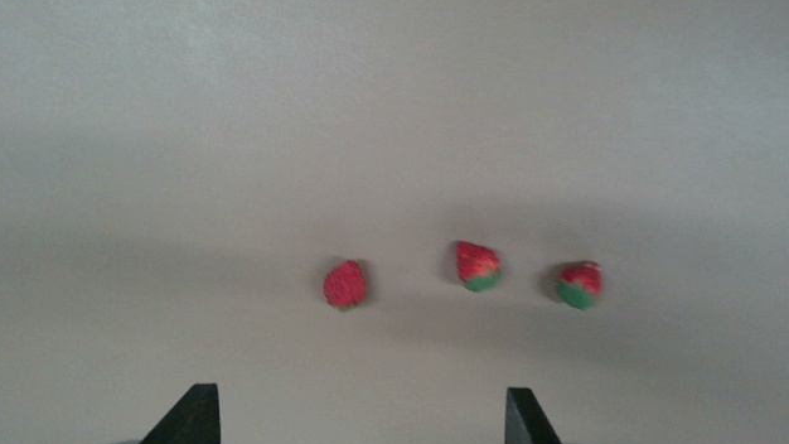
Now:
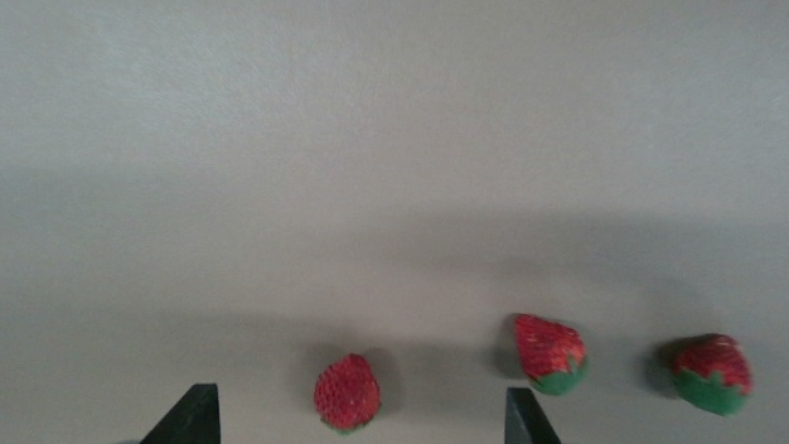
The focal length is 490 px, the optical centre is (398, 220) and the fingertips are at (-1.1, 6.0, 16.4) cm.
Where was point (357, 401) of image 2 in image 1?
[351, 288]
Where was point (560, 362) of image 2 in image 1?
[480, 269]
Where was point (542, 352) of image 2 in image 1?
[470, 263]
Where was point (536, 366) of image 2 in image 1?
[466, 272]
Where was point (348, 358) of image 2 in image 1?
[346, 263]
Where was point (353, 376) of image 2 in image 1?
[349, 272]
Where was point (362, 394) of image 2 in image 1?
[354, 284]
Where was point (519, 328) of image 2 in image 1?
[459, 249]
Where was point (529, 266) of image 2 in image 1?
[468, 210]
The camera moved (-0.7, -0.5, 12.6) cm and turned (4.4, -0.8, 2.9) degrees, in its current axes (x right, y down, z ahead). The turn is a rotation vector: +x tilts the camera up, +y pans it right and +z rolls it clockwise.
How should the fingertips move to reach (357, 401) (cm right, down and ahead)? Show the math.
Match in image 1: (351, 288)
Lens distortion: small
Corrected for the turn = (351, 288) rotated by (-4.4, 0.8, -2.9) degrees = (362, 329)
Disparity in y = 329 - 401 = -72 px
Pixels from centre = 329 - 220 = 109 px
Depth = (focal length * move down - pixels from centre * move ahead) / disparity = (490 * (-0.5) - 109 * 12.6) / (-72) = (-245 - 1373.4) / (-72) = -1618.4 / (-72) = 22.5 cm
Right of the camera = (x - centre x) * depth / focal length = (357 - 398) * 22.5 / 490 = -1.9 cm
Down from the camera = (y - centre y) * depth / focal length = (401 - 220) * 22.5 / 490 = 8.3 cm
From the fingertips = (right, down, depth) - fingertips = (-1.9, 8.3, 22.5) - (-1.1, 6.0, 16.4) = (-0.8, 2.3, 6.1) cm
Between the fingers? no
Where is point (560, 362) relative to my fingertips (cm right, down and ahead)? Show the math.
Match in image 1: (480, 269)
Lens distortion: small
Corrected for the turn = (480, 269) rotated by (-4.4, 0.8, -2.9) degrees = (491, 303)
Disparity in x = 491 - 560 = -69 px
Pixels from centre = 491 - 398 = 93 px
Depth = (focal length * move right - pixels from centre * move ahead) / disparity = (490 * (-0.7) - 93 * 12.6) / (-69) = (-343 - 1171.8) / (-69) = -1514.8 / (-69) = 22.0 cm
Right of the camera = (x - centre x) * depth / focal length = (560 - 398) * 22.0 / 490 = 7.3 cm
Down from the camera = (y - centre y) * depth / focal length = (362 - 220) * 22.0 / 490 = 6.4 cm
From the fingertips = (right, down, depth) - fingertips = (7.3, 6.4, 22.0) - (-1.1, 6.0, 16.4) = (8.4, 0.4, 5.6) cm
Between the fingers? no
